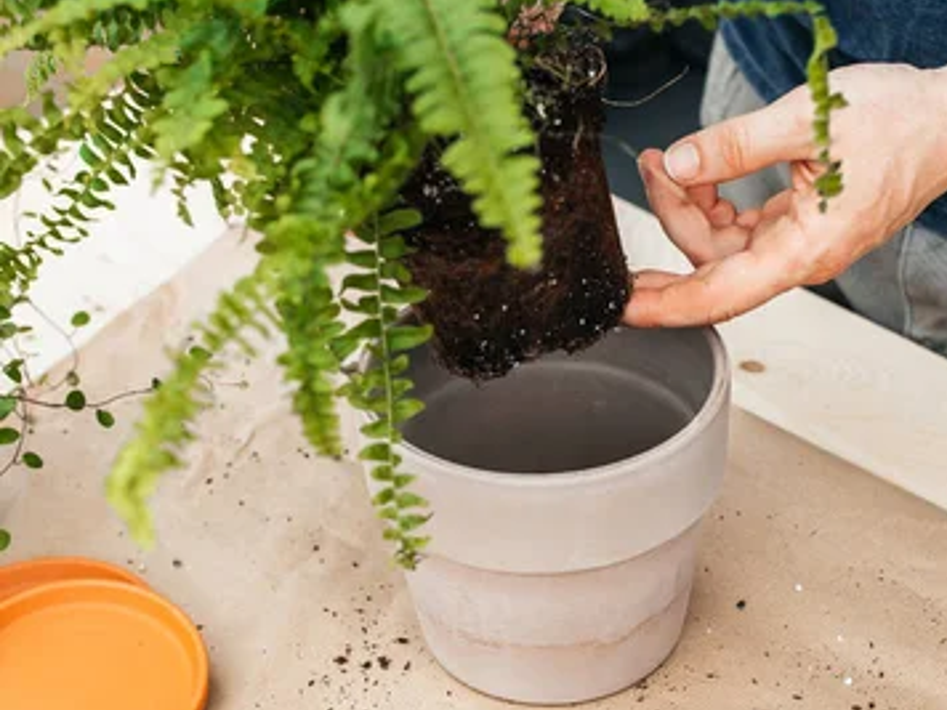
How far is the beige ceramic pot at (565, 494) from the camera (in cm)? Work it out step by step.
Edges: (609, 333), (607, 697)
Real span: about 23.4 cm
Apparent span = sqrt((609 - 607)^2 + (697 - 333)^2) = 364 px
Focal length: about 1620 px
Depth = focal length * real span / apparent span = 1620 * 23.4 / 364 = 104.1 cm
